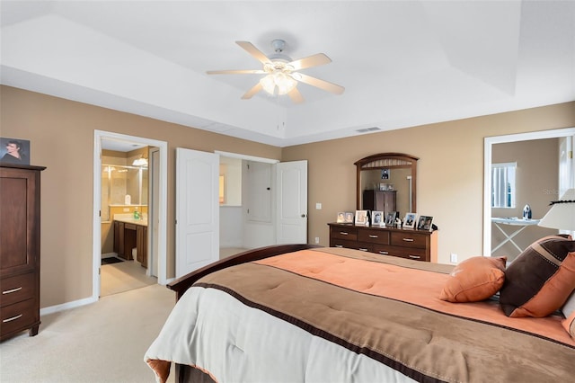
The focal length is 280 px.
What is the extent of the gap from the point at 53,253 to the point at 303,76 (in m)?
3.25

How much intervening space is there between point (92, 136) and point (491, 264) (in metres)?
4.01

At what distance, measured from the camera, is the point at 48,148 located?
300cm

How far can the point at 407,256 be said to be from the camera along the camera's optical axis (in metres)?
3.79

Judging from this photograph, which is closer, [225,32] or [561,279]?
[561,279]

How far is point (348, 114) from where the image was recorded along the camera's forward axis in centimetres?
428

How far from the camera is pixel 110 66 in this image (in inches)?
116

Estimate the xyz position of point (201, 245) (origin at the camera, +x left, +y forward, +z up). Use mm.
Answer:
(1346, 4348, -852)

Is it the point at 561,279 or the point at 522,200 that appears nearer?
the point at 561,279

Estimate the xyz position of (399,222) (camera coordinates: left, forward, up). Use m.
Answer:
(-1.68, 4.16, -0.47)

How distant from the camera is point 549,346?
892 mm

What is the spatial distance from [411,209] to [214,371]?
372cm

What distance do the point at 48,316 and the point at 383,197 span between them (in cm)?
455

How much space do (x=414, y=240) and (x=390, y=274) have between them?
7.50 feet

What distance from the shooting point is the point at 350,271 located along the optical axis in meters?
1.79

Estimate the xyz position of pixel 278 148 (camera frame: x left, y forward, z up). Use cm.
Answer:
(20, 595, 92)

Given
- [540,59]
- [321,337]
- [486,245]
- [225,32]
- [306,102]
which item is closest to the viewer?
[321,337]

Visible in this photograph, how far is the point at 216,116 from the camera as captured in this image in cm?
405

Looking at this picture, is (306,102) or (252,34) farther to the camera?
(306,102)

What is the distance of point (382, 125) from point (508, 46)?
208 centimetres

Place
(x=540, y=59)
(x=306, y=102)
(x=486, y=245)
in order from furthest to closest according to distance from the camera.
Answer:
(x=306, y=102), (x=486, y=245), (x=540, y=59)

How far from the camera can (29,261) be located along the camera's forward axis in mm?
2459

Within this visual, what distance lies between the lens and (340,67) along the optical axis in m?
3.40
